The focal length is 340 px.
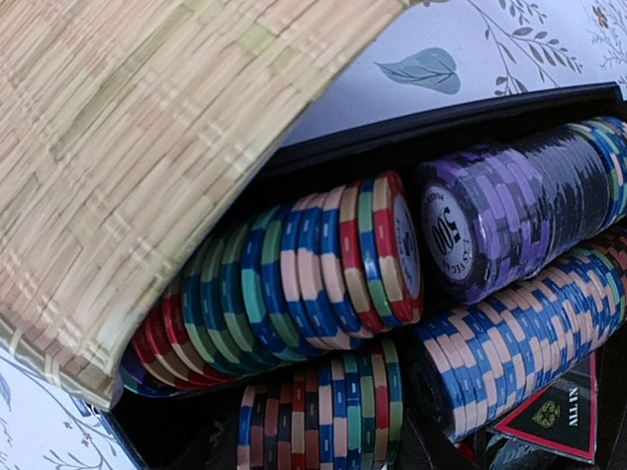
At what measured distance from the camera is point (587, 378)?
105mm

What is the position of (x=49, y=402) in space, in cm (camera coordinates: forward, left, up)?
(9.9, 11.0, -7.0)

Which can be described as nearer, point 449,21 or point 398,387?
point 398,387

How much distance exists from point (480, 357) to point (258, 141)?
0.074 meters

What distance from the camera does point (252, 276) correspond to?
0.220 feet

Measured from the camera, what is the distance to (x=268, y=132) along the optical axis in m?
0.060

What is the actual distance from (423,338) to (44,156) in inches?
4.19

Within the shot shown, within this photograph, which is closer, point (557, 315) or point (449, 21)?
point (557, 315)

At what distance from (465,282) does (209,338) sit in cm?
6.3

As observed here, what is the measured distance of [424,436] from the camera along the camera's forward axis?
0.204 feet

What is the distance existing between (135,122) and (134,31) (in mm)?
27

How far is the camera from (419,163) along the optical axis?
85 millimetres

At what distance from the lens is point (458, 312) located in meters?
0.087

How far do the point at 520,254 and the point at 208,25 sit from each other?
3.46 inches

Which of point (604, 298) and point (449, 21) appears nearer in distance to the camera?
point (604, 298)

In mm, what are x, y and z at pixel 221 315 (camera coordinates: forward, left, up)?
(67, 19, -17)

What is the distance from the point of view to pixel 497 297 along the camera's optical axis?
86mm

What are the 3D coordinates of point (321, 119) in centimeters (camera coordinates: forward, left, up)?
(10.2, -0.3, 3.6)

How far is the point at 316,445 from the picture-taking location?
0.224ft

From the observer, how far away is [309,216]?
0.234 ft

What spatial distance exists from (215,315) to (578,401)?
6.00 inches
